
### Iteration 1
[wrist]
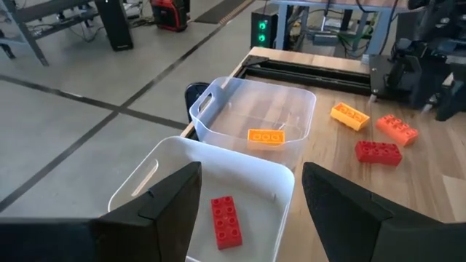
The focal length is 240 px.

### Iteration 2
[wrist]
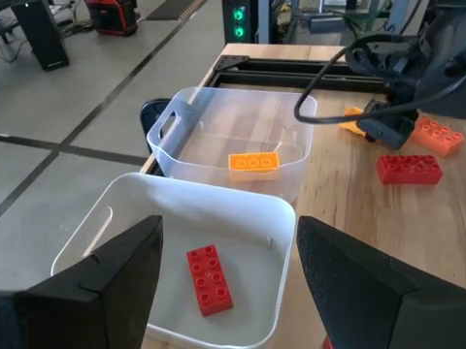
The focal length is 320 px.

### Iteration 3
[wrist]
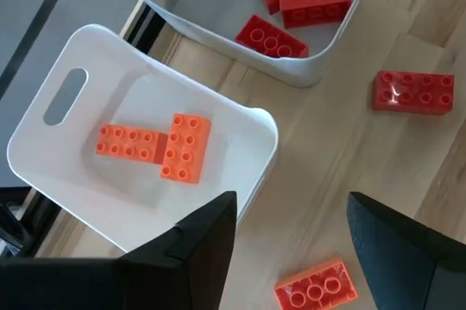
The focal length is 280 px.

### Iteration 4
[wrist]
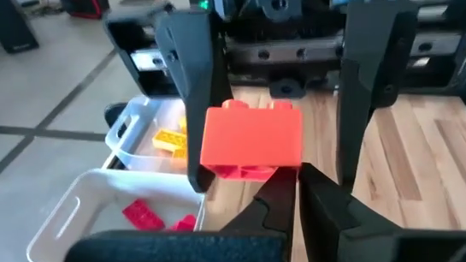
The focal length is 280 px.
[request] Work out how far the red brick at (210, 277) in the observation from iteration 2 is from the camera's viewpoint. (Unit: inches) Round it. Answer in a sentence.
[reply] In camera coordinates, the red brick at (210, 277) in the observation from iteration 2 has a depth of 12 in.
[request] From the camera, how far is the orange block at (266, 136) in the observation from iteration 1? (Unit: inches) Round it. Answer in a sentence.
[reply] The scene depth at the orange block at (266, 136) in the observation from iteration 1 is 16 in.
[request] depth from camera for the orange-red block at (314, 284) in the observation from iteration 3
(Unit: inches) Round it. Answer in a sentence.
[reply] The estimated depth of the orange-red block at (314, 284) in the observation from iteration 3 from the camera is 9 in.
